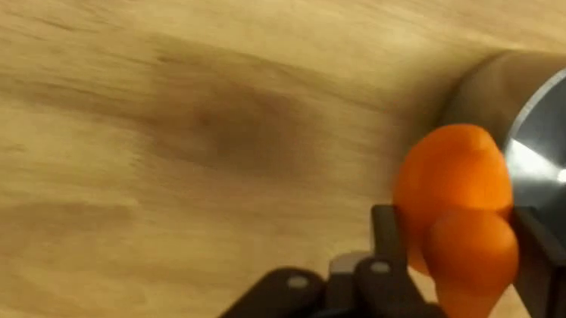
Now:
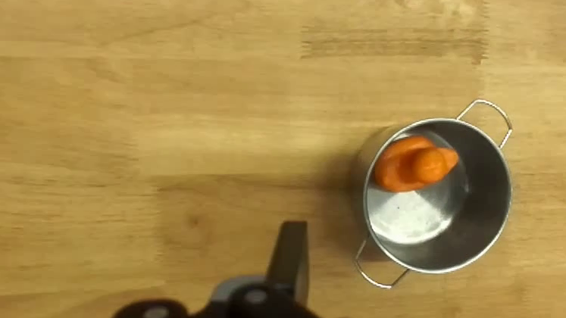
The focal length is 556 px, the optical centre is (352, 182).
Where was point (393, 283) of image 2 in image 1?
hidden
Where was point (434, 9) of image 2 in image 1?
out of view
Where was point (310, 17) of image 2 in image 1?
out of view
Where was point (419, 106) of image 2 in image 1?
[559, 32]
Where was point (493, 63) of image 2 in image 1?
out of view
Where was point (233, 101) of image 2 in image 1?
out of view
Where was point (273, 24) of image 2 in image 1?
out of view
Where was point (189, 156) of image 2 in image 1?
[220, 16]
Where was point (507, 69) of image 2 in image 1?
out of view
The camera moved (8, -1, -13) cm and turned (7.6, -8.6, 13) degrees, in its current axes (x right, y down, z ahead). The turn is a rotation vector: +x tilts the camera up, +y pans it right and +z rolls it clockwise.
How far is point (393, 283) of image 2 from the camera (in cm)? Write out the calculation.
Match in image 1: hidden, so can't triangulate
Estimated depth ≈ 40.6 cm
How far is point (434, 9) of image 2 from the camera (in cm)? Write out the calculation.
Match in image 1: out of view, so can't triangulate
Estimated depth ≈ 39.1 cm
